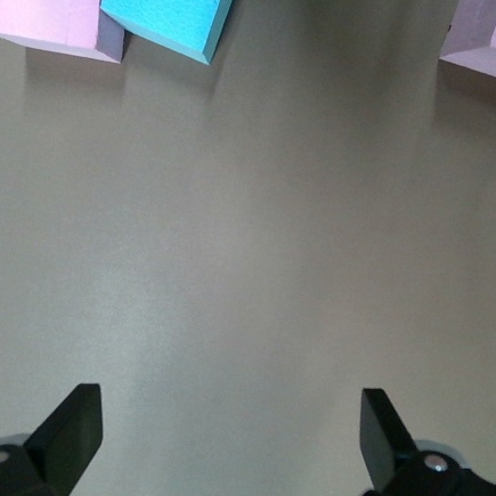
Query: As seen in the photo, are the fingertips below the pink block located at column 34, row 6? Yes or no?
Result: Yes.
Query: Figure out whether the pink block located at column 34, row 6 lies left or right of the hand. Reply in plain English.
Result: In the photo, the pink block located at column 34, row 6 is found to the left of the gripper.
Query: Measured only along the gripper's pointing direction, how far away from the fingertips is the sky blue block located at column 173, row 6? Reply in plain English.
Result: In the pointing direction, the distance still to close between the jaws and the sky blue block located at column 173, row 6 is 0.086 metres.
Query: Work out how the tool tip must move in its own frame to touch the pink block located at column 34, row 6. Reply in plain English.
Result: Measured from the fingertips in the gripper frame, the pink block located at column 34, row 6 lies 0.109 metres to the left, 0.182 metres up and 0.083 metres forward.
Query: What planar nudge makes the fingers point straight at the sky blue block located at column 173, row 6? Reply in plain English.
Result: Before approaching the sky blue block located at column 173, row 6, the arm must first move 0.036 metres to the left and 0.182 metres up.
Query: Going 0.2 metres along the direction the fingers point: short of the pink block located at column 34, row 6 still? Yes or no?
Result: no
